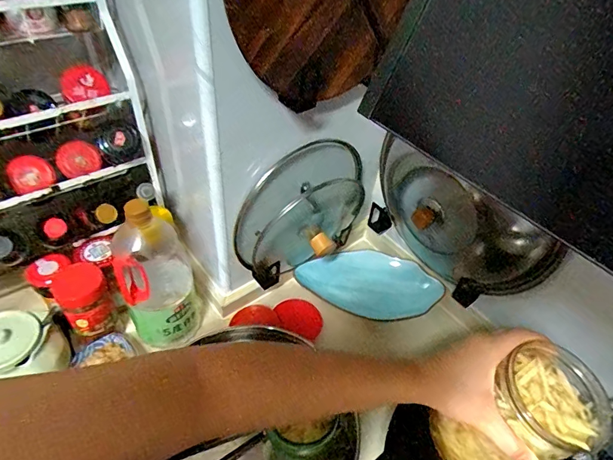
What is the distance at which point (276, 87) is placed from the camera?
0.563m

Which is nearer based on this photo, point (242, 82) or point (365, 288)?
point (242, 82)

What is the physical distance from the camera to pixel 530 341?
0.405 meters

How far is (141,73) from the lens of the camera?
764 millimetres

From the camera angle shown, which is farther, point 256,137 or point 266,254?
point 266,254

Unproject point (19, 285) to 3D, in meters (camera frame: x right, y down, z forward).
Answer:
(-0.543, 0.106, 0.781)

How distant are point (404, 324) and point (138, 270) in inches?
19.97

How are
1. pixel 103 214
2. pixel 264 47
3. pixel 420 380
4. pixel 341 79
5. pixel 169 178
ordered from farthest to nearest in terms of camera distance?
pixel 169 178 → pixel 103 214 → pixel 341 79 → pixel 264 47 → pixel 420 380

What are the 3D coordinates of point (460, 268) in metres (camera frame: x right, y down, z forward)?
(0.275, 0.069, 0.736)

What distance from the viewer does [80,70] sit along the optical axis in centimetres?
58.4

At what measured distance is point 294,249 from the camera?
30.93 inches

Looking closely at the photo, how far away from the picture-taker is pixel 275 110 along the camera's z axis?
1.931 feet

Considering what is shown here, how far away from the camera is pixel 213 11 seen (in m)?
0.456

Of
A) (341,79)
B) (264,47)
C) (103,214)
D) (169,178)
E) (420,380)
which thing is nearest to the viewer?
(420,380)

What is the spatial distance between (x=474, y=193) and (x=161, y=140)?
535 mm

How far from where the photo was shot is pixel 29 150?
2.142 feet

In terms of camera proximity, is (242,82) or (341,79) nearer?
(242,82)

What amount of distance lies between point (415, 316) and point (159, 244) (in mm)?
501

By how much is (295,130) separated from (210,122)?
0.139m

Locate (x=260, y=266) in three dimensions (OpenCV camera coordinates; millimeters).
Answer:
(-85, 67, 770)

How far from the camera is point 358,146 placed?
75.1cm

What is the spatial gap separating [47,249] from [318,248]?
1.552 ft

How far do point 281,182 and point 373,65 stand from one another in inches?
9.07
